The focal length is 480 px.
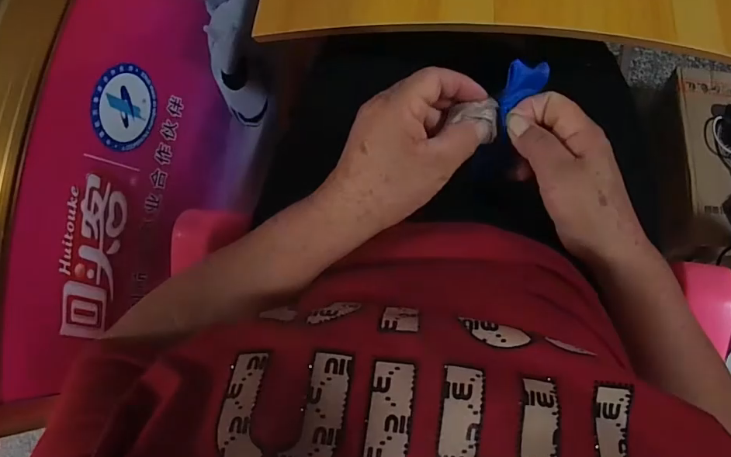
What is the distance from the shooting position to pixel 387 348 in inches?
7.10

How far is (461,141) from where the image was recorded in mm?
270

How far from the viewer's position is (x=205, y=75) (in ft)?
1.776

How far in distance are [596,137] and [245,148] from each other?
1.670ft

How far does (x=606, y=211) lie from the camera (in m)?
0.242

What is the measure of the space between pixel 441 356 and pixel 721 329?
0.255 metres

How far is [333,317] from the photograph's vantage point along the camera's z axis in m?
0.194

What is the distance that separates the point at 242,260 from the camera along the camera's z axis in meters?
0.271

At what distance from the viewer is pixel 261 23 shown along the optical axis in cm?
43.8

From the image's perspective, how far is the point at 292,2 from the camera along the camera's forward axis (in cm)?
42.9

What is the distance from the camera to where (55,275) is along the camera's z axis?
1.238 feet

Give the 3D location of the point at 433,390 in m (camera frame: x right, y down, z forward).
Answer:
(0.025, 0.059, 0.167)

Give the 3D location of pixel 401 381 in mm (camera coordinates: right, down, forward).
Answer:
(14, 57, 171)

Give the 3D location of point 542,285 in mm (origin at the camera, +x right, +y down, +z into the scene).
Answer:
(97, 30, 249)

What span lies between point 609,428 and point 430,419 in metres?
0.073

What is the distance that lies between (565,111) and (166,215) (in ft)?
1.425
